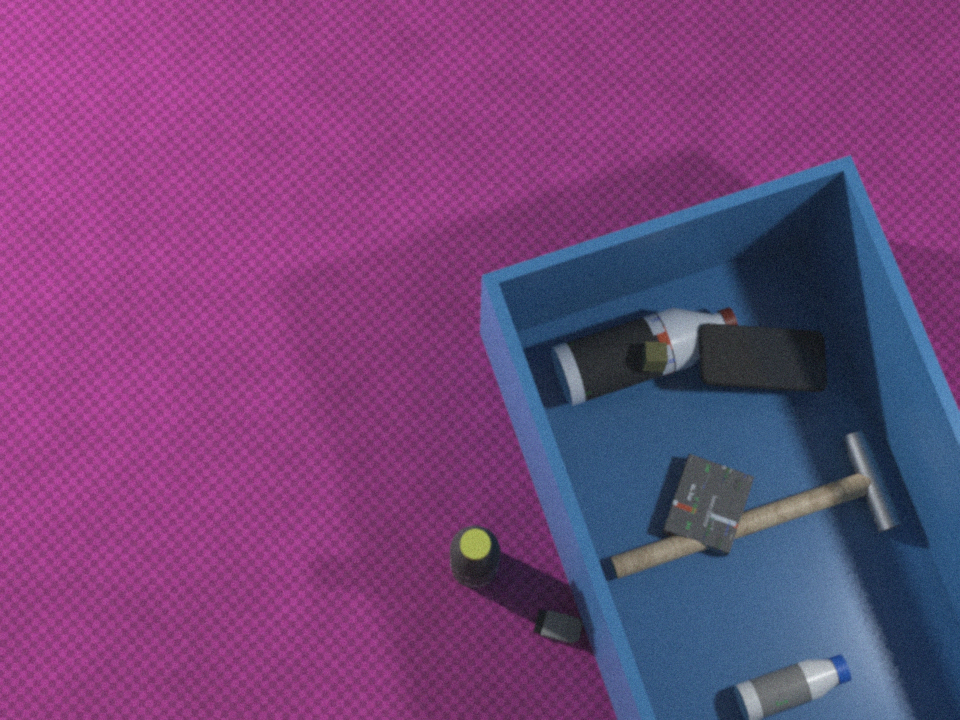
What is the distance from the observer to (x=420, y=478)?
1848 millimetres

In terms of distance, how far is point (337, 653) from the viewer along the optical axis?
180.0 centimetres

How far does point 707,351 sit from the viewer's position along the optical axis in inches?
71.40

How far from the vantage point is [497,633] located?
1.807 m

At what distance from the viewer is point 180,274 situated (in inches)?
74.98

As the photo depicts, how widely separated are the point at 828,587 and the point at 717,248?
1.277ft

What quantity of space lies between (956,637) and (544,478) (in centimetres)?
49.1

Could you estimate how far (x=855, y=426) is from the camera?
1.864m

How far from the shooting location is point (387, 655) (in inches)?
70.87

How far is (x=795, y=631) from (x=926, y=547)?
174mm

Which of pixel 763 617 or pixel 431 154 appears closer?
pixel 763 617

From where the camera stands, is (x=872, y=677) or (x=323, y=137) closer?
(x=872, y=677)

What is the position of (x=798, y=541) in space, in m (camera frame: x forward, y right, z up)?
(1.831, 0.349, -0.199)

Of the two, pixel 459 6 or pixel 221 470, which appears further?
pixel 459 6

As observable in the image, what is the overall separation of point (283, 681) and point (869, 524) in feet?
2.170

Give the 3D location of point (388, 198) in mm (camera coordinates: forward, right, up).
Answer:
(1929, -106, 187)

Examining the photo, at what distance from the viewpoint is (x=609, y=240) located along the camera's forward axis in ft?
5.536
